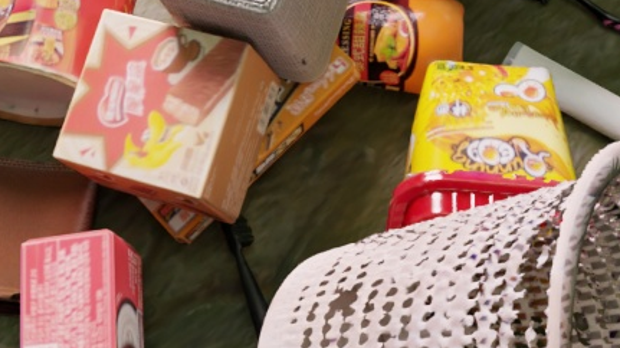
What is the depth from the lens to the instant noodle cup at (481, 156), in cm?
78.3
